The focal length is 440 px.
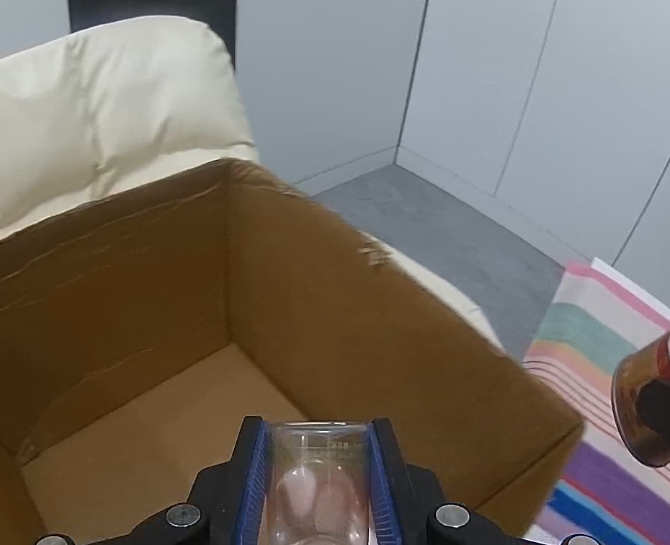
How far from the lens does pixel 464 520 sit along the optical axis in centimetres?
7.0

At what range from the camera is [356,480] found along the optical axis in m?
0.11

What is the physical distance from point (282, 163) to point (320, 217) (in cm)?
104.3

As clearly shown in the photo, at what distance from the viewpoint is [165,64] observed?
41.9cm

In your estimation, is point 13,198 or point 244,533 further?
point 13,198

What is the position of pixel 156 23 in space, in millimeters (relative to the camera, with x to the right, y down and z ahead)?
(-195, -289, 416)

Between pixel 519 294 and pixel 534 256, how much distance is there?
0.23 metres

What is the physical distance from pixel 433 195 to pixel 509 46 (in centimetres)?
61.1

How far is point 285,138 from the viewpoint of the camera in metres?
1.22

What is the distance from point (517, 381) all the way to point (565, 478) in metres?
0.22

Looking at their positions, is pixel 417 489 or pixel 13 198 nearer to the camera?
pixel 417 489

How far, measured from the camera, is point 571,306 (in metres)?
0.52

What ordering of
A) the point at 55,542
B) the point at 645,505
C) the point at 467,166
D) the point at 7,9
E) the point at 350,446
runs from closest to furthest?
the point at 55,542
the point at 350,446
the point at 645,505
the point at 7,9
the point at 467,166

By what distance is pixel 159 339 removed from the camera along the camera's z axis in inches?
14.89

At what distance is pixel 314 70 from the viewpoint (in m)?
1.14

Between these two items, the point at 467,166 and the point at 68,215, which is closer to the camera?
the point at 68,215

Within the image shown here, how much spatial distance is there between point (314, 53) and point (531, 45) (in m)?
0.65

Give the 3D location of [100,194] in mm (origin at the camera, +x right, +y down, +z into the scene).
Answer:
(-260, -93, 441)

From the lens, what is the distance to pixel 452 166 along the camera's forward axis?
1536mm

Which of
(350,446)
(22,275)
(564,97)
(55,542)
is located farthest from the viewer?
(564,97)

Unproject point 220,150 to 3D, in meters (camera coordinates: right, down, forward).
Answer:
(-0.127, -0.140, 0.476)

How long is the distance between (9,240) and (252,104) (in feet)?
3.06

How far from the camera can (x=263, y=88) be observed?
1.05 m
